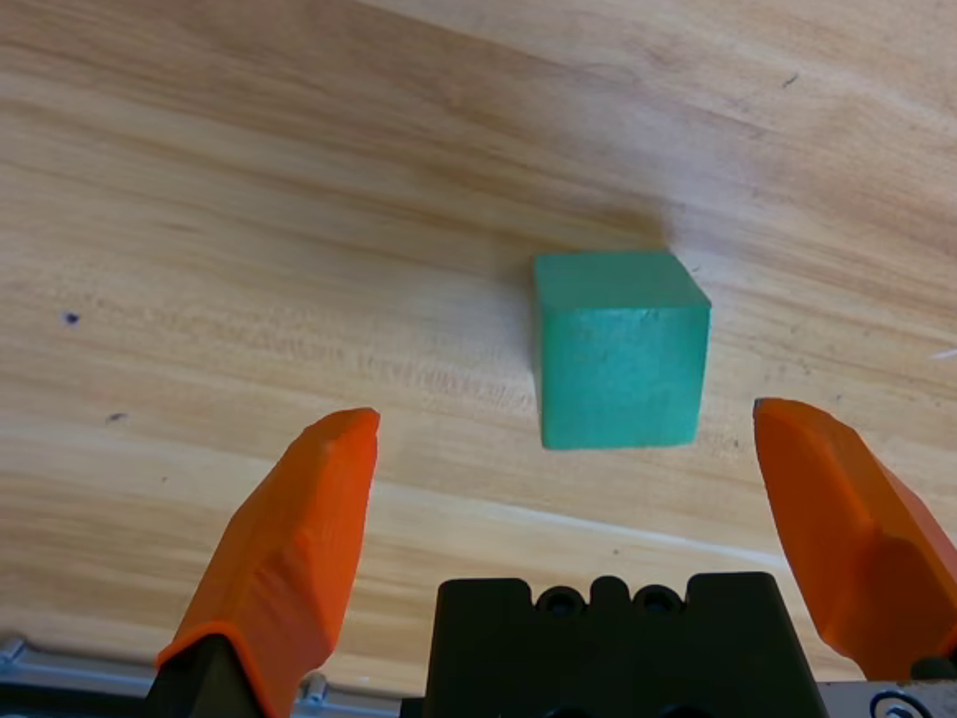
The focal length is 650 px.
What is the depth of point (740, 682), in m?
0.069
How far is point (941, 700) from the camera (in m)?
0.072
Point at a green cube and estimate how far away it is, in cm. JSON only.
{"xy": [621, 353], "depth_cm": 15.6}
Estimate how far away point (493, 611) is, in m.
0.080
